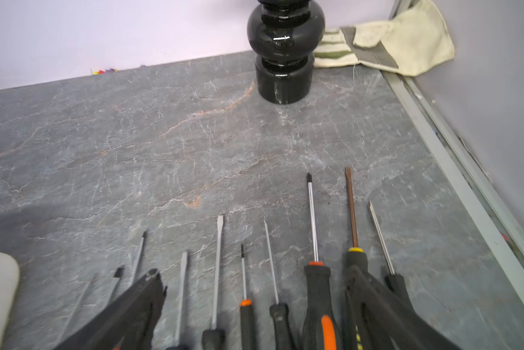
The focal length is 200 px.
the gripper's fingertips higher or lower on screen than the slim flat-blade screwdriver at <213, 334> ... Higher
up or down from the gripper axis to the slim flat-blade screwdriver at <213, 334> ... Down
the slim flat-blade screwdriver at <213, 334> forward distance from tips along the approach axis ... 3 centimetres
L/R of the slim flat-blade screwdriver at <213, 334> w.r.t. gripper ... Left
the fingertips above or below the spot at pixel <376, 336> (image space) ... Above
